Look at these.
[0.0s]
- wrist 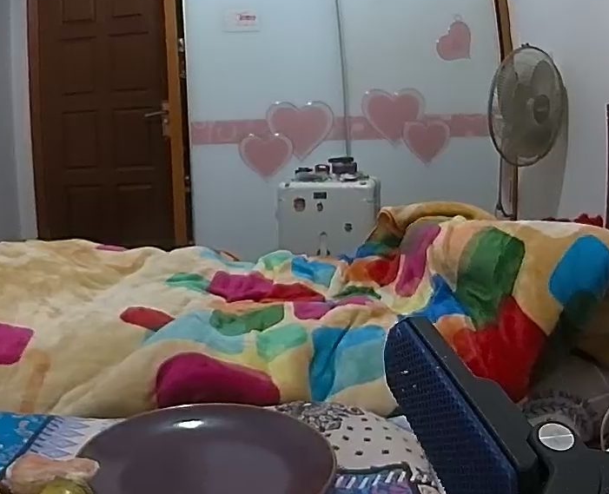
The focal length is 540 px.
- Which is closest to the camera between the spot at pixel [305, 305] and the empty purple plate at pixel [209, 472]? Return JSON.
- {"result": "empty purple plate at pixel [209, 472]"}
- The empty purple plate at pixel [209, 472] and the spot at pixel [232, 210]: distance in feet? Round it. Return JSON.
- {"result_ft": 6}
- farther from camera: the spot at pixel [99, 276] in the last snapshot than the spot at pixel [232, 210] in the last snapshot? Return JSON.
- {"result": false}
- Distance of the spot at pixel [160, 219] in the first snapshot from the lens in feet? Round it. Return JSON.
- {"result_ft": 9}
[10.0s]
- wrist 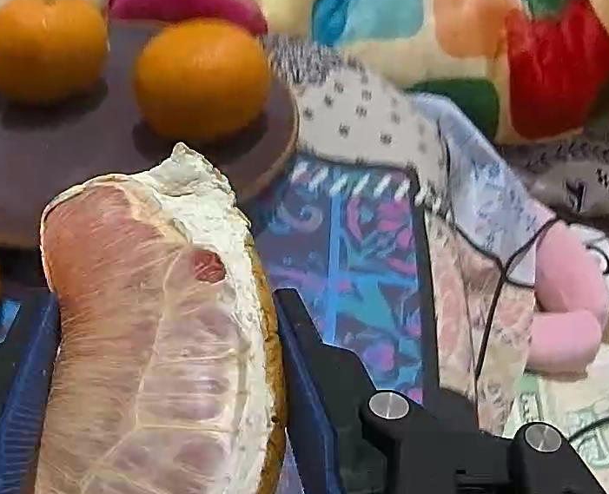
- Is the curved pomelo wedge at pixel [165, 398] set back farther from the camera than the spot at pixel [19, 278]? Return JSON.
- {"result": false}
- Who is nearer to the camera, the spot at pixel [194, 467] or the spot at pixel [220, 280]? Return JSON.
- {"result": "spot at pixel [194, 467]"}
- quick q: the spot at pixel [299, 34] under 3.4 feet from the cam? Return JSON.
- {"result": true}
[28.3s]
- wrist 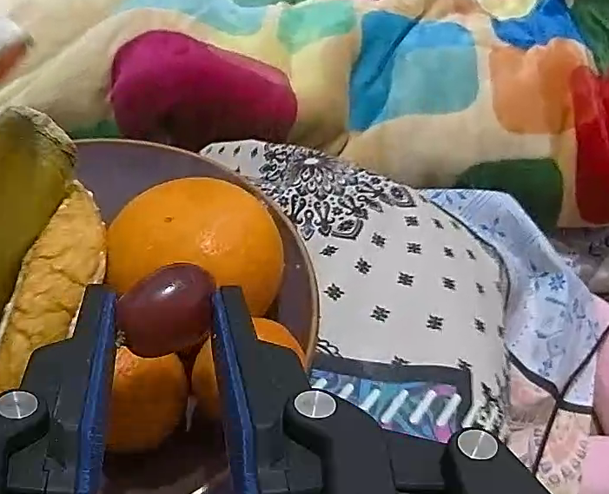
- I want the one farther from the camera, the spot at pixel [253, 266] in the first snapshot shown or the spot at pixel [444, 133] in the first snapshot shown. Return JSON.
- {"result": "spot at pixel [444, 133] in the first snapshot shown"}
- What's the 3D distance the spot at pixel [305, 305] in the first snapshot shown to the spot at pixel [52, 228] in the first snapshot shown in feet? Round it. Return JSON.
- {"result_ft": 8}
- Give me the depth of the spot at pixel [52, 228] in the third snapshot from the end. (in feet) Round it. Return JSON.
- {"result_ft": 9}
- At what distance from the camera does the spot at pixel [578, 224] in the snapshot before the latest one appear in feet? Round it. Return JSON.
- {"result_ft": 2}
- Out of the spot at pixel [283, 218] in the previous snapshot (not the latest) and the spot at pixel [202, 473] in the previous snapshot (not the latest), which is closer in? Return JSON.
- {"result": "spot at pixel [202, 473] in the previous snapshot (not the latest)"}
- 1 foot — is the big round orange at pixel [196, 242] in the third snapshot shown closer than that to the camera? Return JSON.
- {"result": true}
